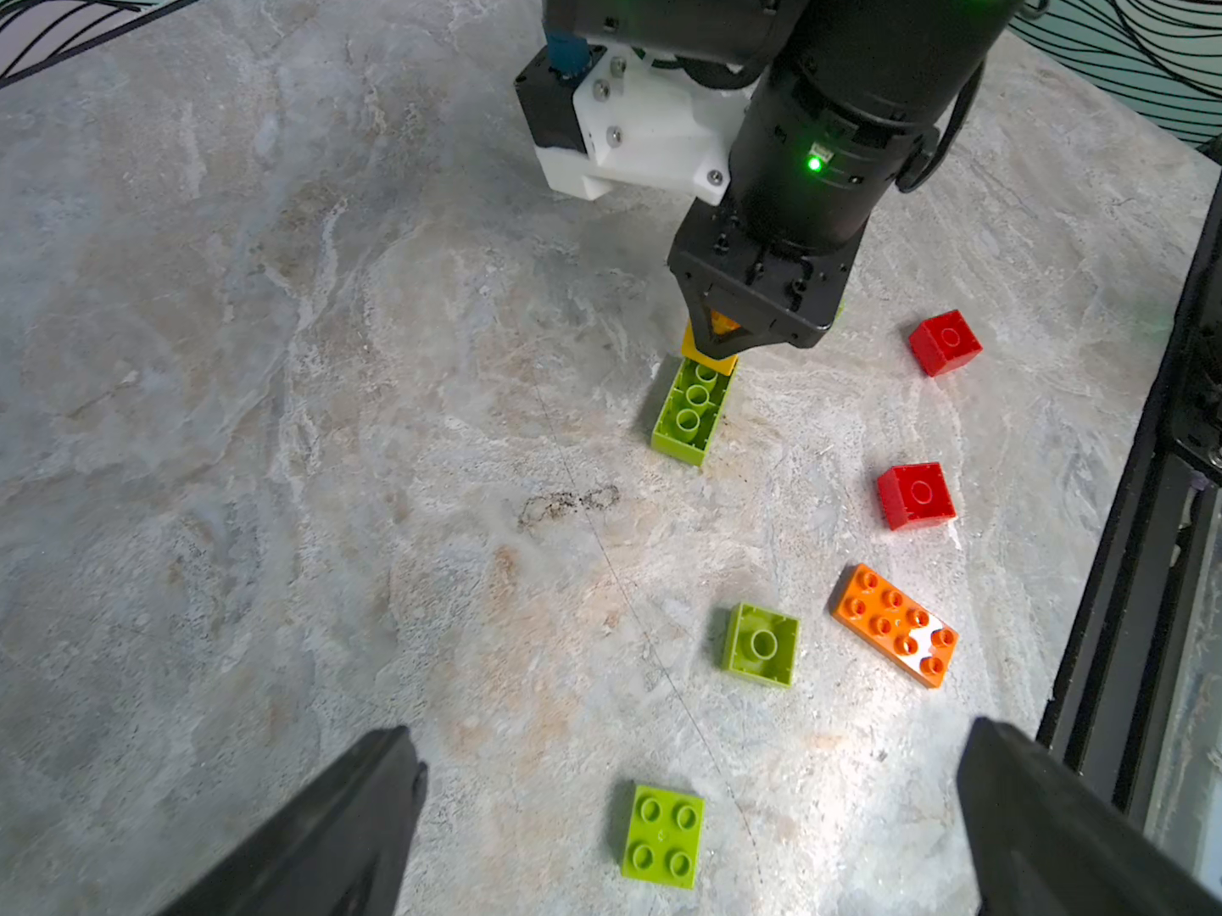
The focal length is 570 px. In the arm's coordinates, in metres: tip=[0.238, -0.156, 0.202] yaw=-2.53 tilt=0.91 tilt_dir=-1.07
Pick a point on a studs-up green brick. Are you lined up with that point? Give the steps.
Studs-up green brick: at (666, 824)
Going straight down, the gripper lands at: (627, 722)
Offset right in the image ~ 0.019 m
Offset up in the image ~ -0.039 m
Image right, in the arm's axes = (cos(yaw), sin(yaw)) = (cos(-2.53), sin(-2.53)) = (-0.819, -0.574)
Image up, in the arm's axes = (-sin(yaw), cos(yaw)) = (0.574, -0.819)
Move = offset right * image right + offset up * image up = 0.019 * (-0.819, -0.574) + (-0.039) * (0.574, -0.819) = (-0.038, 0.021) m
Goal = tip + move = (0.238, -0.156) + (-0.038, 0.021) = (0.200, -0.135) m
Distance to move = sqrt((-0.038)**2 + 0.021**2) = 0.043 m
Lined up (within 0.02 m)? 0.043 >= 0.02, so no
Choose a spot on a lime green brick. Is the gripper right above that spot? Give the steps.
Lime green brick: at (694, 404)
Going straight down, the gripper lands at: (627, 722)
Offset right in the image ~ 0.031 m
Offset up in the image ~ 0.158 m
Image right, in the arm's axes = (cos(yaw), sin(yaw)) = (cos(-2.53), sin(-2.53)) = (-0.819, -0.574)
Image up, in the arm's axes = (-sin(yaw), cos(yaw)) = (0.574, -0.819)
Move = offset right * image right + offset up * image up = 0.031 * (-0.819, -0.574) + 0.158 * (0.574, -0.819) = (0.065, -0.147) m
Goal = tip + move = (0.238, -0.156) + (0.065, -0.147) = (0.303, -0.303) m
Distance to move = sqrt(0.065**2 + (-0.147)**2) = 0.161 m
Lined up (within 0.02 m)? 0.161 >= 0.02, so no
